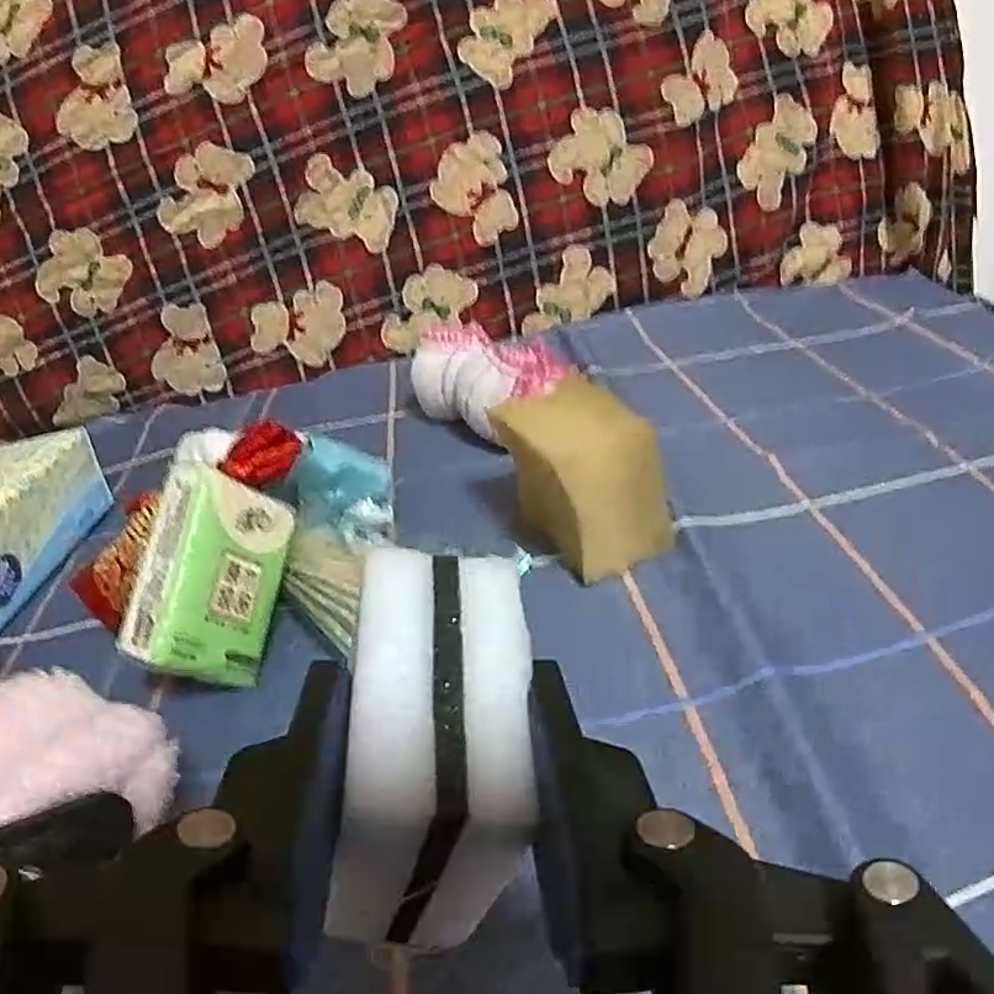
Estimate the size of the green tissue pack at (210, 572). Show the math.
Physical span ≈ 6.7 cm
Opposite edges: (182, 674), (236, 482)
Span in pixels = √((236 - 182)² + (674 - 482)²) = 199 px
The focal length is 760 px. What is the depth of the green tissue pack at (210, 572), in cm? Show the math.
Distance from the camera = focal length × physical span / span in pixels = 760 × 6.7 / 199 = 25.6 cm
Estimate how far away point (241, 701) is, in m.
0.26
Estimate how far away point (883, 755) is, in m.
0.18
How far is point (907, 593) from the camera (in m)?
0.23
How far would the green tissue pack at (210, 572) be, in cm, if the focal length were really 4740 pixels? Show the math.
Distance from the camera = focal length × physical span / span in pixels = 4740 × 6.7 / 199 = 159.6 cm
